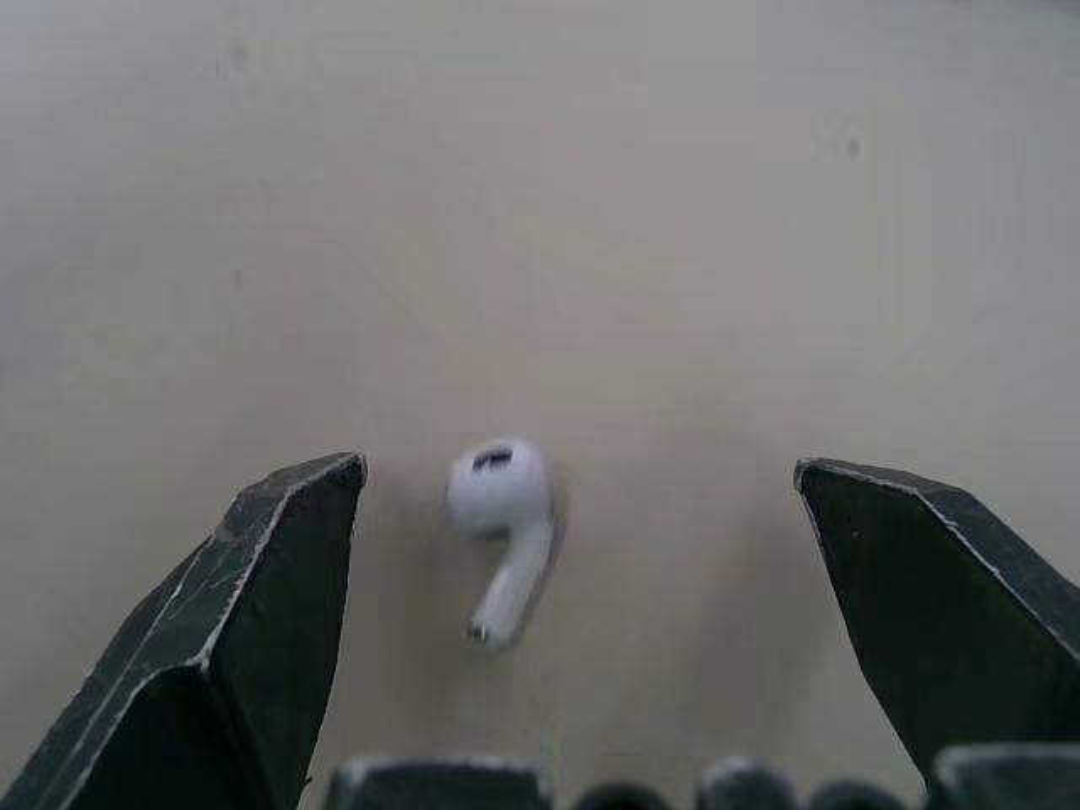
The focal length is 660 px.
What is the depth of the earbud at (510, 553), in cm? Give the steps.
Real size ≈ 2.8 cm
Edges: (490, 445), (523, 622)
Size in the image = √((523 − 490)² + (622 − 445)²) = 180 px
Depth = focal length × real size / size in the image = 660 × 2.8 / 180 = 10.3 cm
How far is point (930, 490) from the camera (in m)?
0.08
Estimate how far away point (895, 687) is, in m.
0.08
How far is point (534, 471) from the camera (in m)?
0.10
